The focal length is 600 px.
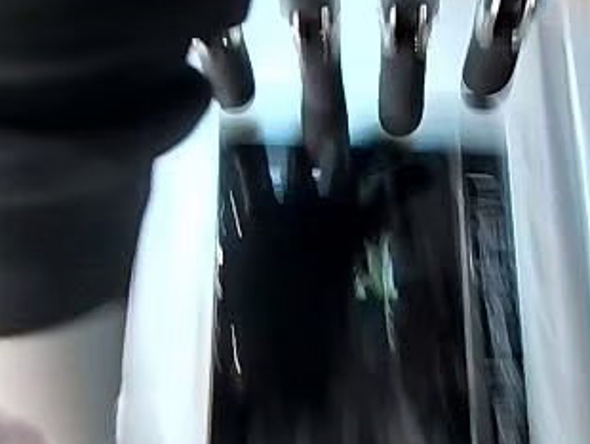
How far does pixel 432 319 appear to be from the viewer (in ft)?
0.466

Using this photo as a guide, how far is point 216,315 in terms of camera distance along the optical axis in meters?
0.144

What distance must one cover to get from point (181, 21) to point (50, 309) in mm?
37

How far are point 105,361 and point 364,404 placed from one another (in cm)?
6.5

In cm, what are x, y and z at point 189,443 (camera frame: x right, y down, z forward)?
(-2.3, 4.9, 13.5)

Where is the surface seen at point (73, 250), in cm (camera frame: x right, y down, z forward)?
(-2.4, 0.3, 6.8)

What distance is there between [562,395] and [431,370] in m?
0.035

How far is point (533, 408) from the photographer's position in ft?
0.452

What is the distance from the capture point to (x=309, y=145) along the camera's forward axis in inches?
5.93

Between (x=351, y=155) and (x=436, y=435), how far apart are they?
71mm

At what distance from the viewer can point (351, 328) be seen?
14.0cm

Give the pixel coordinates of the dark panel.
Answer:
[339,391]

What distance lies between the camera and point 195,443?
0.442 feet

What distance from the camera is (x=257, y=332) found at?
5.57 inches

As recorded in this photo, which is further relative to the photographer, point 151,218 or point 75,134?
point 151,218

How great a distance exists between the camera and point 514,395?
13.8cm
